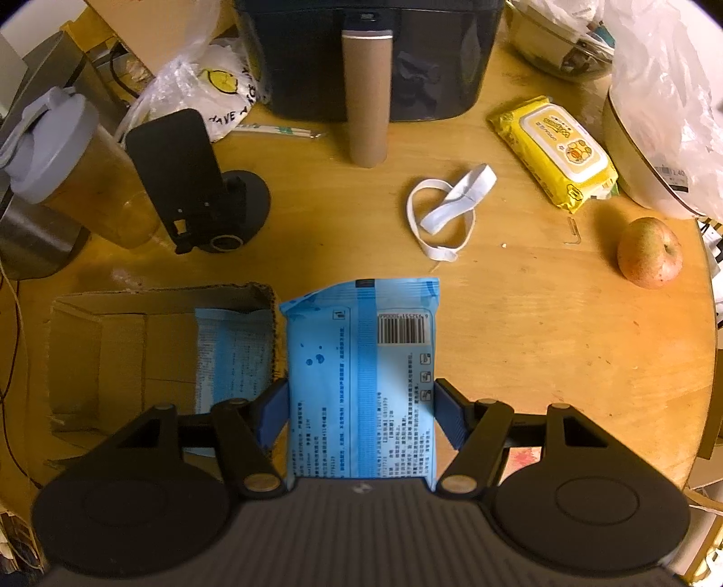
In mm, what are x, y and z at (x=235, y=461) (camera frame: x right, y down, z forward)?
(-26, 33, 62)

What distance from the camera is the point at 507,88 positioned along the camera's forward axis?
0.337m

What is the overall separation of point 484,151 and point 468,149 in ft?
0.060

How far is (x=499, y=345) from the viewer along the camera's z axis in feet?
0.896

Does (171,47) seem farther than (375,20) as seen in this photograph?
Yes

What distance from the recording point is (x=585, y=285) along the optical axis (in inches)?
11.08

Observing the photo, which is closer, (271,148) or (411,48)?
(411,48)

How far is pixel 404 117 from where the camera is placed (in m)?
0.300

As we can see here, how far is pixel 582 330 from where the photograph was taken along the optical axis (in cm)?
27.3

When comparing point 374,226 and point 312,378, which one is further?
point 374,226

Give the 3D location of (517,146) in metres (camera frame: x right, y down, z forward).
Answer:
(0.168, -0.169, 0.298)

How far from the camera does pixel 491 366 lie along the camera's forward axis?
270 mm

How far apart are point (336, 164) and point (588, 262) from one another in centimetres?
27.6

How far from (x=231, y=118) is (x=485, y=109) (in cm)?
29.2

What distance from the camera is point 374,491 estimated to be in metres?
0.055

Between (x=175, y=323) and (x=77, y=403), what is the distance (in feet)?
0.458

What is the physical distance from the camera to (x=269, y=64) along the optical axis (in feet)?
0.809
